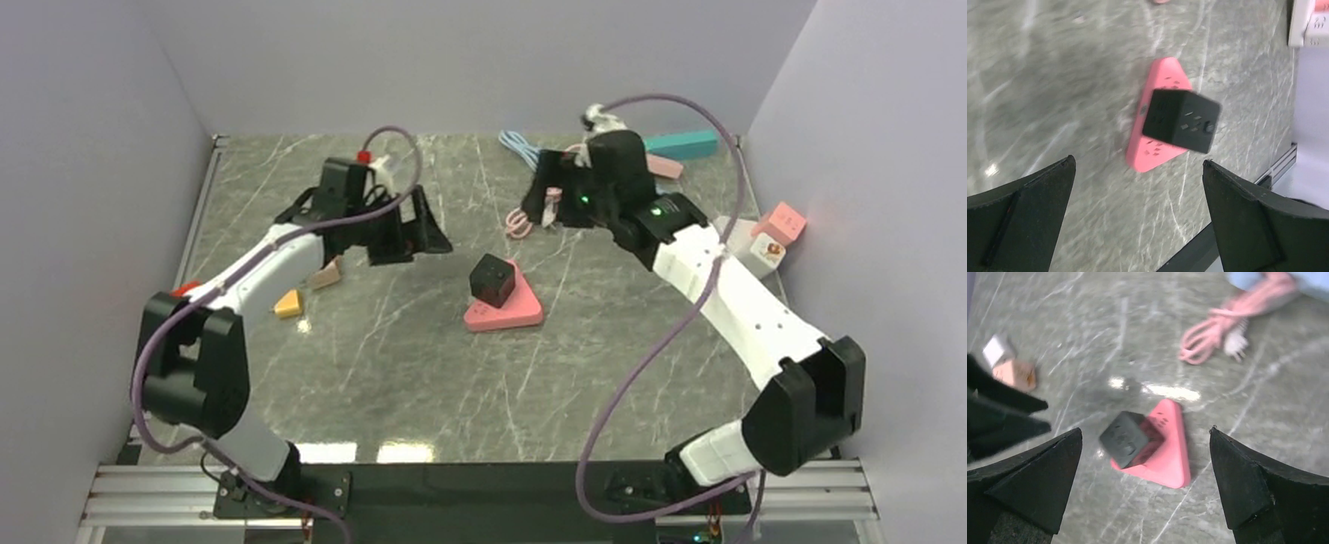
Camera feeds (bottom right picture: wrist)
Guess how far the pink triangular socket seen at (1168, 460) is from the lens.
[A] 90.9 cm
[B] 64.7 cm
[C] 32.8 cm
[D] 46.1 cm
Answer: [C] 32.8 cm
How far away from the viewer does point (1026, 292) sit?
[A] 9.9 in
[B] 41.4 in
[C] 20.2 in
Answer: [C] 20.2 in
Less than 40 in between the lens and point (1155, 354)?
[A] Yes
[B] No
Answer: [A] Yes
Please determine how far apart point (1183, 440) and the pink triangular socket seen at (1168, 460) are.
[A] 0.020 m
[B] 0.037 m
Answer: [B] 0.037 m
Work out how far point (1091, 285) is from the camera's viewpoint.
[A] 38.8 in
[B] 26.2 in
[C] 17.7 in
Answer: [C] 17.7 in
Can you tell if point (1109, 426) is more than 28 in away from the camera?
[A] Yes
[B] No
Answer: [B] No
